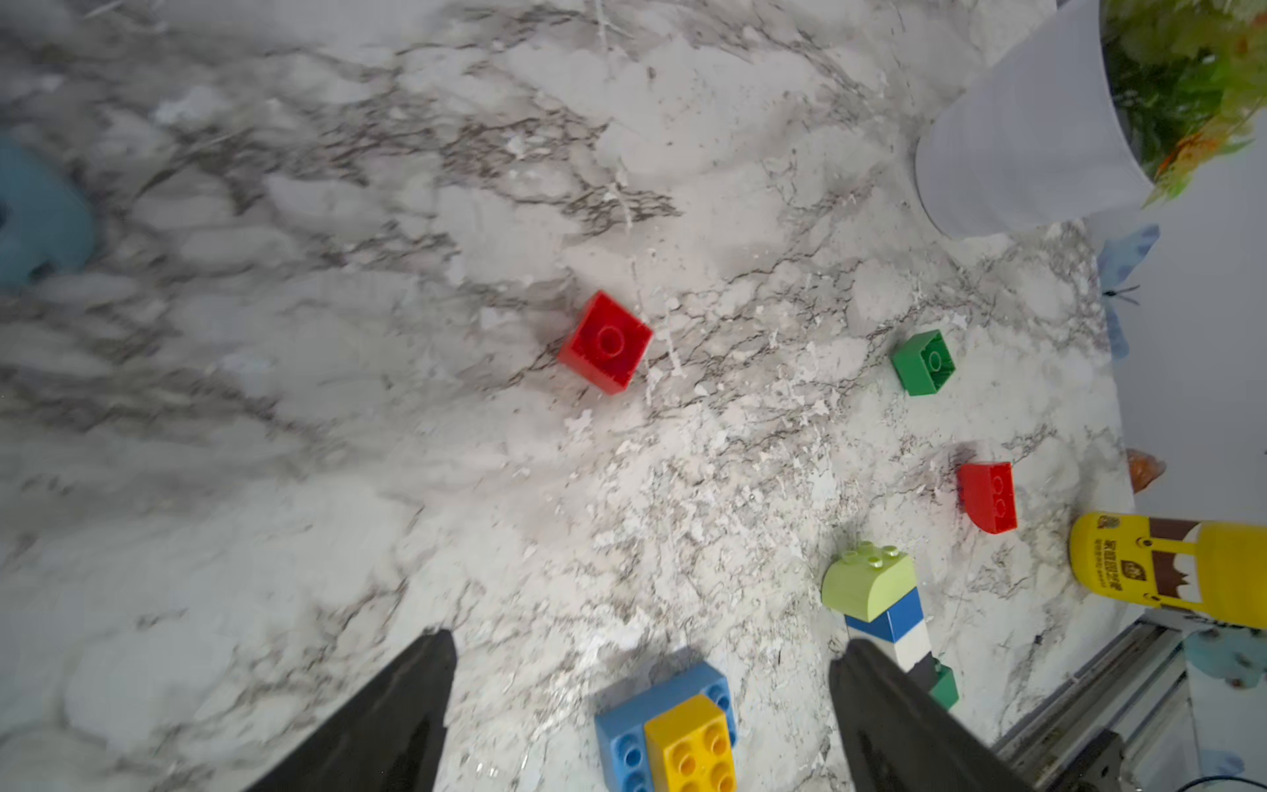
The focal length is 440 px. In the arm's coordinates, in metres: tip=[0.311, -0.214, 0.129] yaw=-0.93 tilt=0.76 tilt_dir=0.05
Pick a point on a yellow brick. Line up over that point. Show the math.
Yellow brick: pixel (688, 735)
Spot straight below the gripper: (517, 561)
Offset right in the image ≈ 0.065 m
Offset up in the image ≈ -0.066 m
Image right, in the arm's axes = (cos(yaw), sin(yaw)) = (cos(-0.93), sin(-0.93)) = (0.598, -0.802)
Image up, in the arm's axes = (-sin(yaw), cos(yaw)) = (0.802, 0.598)
Move = offset right × image right + offset up × image up = 0.065 × (0.598, -0.802) + (-0.066) × (0.802, 0.598) = (-0.014, -0.092) m
Target = tip + move = (0.311, -0.214) + (-0.014, -0.092) = (0.297, -0.306) m
Distance to move = √((-0.014)² + (-0.092)²) = 0.093 m
Lined up to begin with (within 0.02 m)? 0.093 ≥ 0.02, so no
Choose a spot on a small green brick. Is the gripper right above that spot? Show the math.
Small green brick: pixel (868, 579)
Spot straight below the gripper: (517, 561)
Offset right in the image ≈ 0.192 m
Offset up in the image ≈ -0.021 m
Image right, in the arm's axes = (cos(yaw), sin(yaw)) = (cos(-0.93), sin(-0.93)) = (0.598, -0.802)
Image up, in the arm's axes = (-sin(yaw), cos(yaw)) = (0.802, 0.598)
Move = offset right × image right + offset up × image up = 0.192 × (0.598, -0.802) + (-0.021) × (0.802, 0.598) = (0.098, -0.167) m
Target = tip + move = (0.311, -0.214) + (0.098, -0.167) = (0.409, -0.381) m
Distance to move = √(0.098² + (-0.167)²) = 0.194 m
Lined up (within 0.02 m)? 0.194 ≥ 0.02, so no
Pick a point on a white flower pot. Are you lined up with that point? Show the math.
White flower pot: pixel (1023, 158)
Spot straight below the gripper: (517, 561)
Offset right in the image ≈ 0.295 m
Offset up in the image ≈ 0.224 m
Image right, in the arm's axes = (cos(yaw), sin(yaw)) = (cos(-0.93), sin(-0.93)) = (0.598, -0.802)
Image up, in the arm's axes = (-sin(yaw), cos(yaw)) = (0.802, 0.598)
Move = offset right × image right + offset up × image up = 0.295 × (0.598, -0.802) + 0.224 × (0.802, 0.598) = (0.356, -0.103) m
Target = tip + move = (0.311, -0.214) + (0.356, -0.103) = (0.667, -0.317) m
Distance to move = √(0.356² + (-0.103)²) = 0.371 m
Lined up (within 0.02 m)? 0.371 ≥ 0.02, so no
